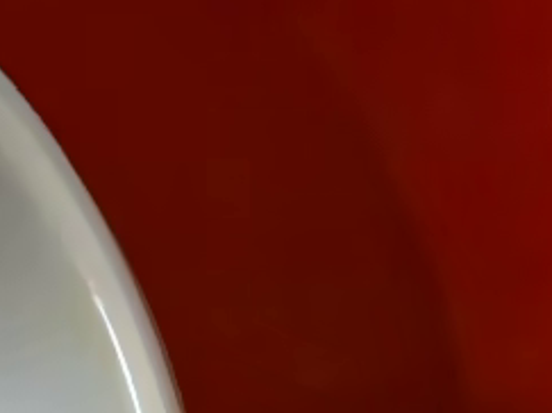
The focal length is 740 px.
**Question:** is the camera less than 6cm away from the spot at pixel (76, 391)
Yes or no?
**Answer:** no

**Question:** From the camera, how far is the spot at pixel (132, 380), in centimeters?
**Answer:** 10.3

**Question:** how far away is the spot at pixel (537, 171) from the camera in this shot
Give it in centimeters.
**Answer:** 9.1

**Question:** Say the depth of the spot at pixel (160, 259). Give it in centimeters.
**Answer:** 10.1

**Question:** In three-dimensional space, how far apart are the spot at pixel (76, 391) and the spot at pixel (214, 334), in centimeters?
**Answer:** 2.4

